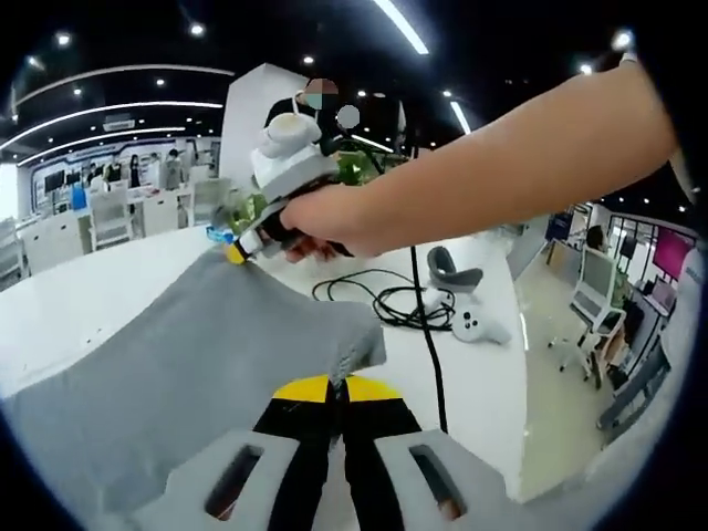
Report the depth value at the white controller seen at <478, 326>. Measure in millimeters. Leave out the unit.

378

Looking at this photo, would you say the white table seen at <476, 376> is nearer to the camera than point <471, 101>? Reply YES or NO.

YES.

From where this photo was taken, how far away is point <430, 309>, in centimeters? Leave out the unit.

45.2

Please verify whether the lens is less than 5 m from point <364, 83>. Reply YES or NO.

YES.

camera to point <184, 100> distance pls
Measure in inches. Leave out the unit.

121.6

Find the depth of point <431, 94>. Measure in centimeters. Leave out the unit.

311.3

